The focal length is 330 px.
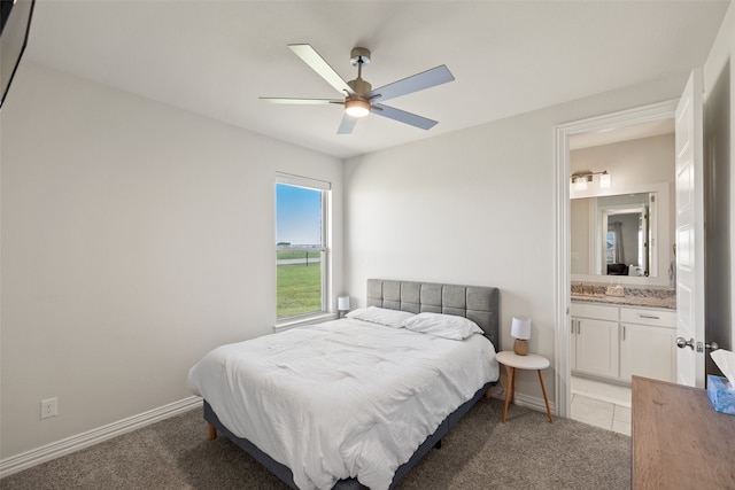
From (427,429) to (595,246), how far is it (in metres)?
3.35

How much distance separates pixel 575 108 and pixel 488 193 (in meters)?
0.97

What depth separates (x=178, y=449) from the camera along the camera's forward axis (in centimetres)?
232

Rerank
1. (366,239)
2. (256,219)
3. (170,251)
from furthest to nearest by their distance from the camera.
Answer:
(366,239) > (256,219) > (170,251)

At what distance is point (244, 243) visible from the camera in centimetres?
336

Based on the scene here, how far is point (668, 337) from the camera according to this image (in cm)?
306

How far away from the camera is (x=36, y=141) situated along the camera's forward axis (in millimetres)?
2184

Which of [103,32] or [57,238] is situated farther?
[57,238]

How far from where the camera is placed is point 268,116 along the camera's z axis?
305 centimetres

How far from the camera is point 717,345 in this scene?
165 cm

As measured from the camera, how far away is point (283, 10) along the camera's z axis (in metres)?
1.71

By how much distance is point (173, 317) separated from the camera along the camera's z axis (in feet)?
9.30

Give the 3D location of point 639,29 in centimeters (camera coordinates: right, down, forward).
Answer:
(153, -122, 183)

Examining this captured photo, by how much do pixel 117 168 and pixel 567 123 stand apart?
12.0 feet

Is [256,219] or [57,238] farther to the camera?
[256,219]

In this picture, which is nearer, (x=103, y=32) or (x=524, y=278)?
(x=103, y=32)

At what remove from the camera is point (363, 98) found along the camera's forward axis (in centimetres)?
198

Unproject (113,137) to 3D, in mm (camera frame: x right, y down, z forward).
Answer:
(-1965, -834, 2512)

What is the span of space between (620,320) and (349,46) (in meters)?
3.59

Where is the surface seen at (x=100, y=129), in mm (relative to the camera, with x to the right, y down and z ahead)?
(-2014, -875, 2453)

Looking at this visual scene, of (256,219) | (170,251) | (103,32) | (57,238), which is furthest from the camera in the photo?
(256,219)

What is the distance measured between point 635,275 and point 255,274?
14.0 feet

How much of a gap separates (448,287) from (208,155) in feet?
8.84
